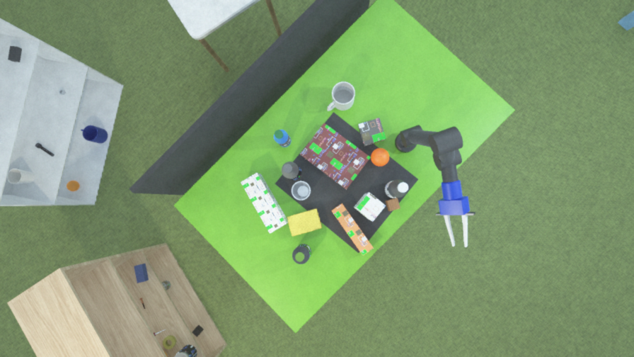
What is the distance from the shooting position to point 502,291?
197.4 cm

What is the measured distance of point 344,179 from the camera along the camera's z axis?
131.4 centimetres

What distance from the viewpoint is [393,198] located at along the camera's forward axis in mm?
1312

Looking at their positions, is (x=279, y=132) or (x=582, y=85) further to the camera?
(x=582, y=85)

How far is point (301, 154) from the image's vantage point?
4.361 ft

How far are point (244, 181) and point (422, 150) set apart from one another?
658 mm

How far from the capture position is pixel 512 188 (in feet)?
6.583

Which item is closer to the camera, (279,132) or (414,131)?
(414,131)

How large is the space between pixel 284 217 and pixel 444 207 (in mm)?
547

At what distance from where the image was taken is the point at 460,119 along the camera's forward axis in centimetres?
132.5

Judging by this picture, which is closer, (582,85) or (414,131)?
(414,131)

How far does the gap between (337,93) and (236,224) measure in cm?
62.3

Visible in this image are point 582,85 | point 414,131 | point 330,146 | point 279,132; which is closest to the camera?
point 414,131

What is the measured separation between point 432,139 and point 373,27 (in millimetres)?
671

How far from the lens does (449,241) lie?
6.587 feet

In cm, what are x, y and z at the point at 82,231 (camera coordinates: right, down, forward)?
(-139.3, 31.3, 213.5)

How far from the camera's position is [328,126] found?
1330 millimetres

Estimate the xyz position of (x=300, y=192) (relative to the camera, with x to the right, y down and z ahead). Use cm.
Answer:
(-6.2, 5.1, 133.7)

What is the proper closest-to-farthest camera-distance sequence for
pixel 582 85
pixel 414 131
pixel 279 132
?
1. pixel 414 131
2. pixel 279 132
3. pixel 582 85

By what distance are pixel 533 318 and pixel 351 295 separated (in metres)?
0.995

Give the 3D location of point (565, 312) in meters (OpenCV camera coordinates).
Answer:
(1.348, 0.727, 1.948)

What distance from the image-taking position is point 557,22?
6.730ft

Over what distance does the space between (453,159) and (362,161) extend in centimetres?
35.7
